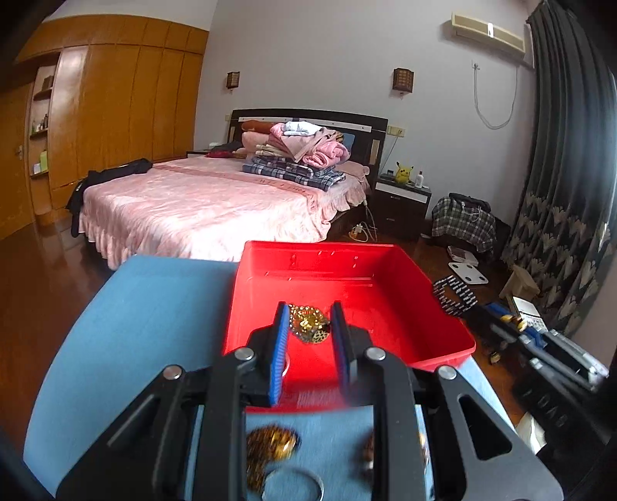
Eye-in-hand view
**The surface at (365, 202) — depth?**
1.97 meters

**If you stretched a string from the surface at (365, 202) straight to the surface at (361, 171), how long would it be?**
0.28 meters

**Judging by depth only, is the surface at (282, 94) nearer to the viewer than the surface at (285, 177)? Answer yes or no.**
No

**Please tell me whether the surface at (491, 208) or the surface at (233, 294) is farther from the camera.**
The surface at (491, 208)

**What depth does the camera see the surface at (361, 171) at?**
1.97 meters

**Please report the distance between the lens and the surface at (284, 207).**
0.96 meters

